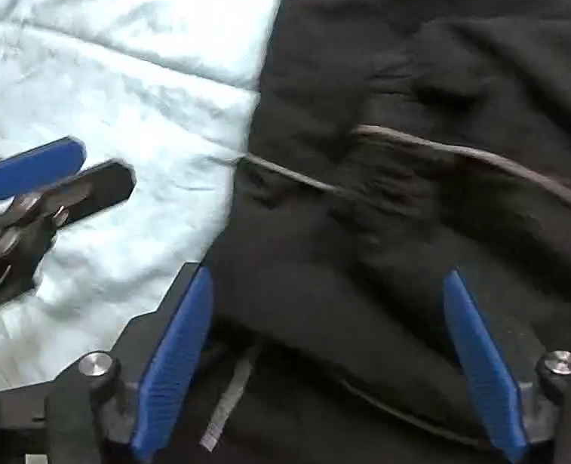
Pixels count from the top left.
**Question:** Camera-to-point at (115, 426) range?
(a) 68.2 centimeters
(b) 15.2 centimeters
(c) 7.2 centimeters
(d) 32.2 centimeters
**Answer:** (c) 7.2 centimeters

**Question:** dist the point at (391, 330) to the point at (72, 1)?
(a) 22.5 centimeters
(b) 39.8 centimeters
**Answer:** (b) 39.8 centimeters

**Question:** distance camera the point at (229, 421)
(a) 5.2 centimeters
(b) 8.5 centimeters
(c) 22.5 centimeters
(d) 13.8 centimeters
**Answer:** (c) 22.5 centimeters

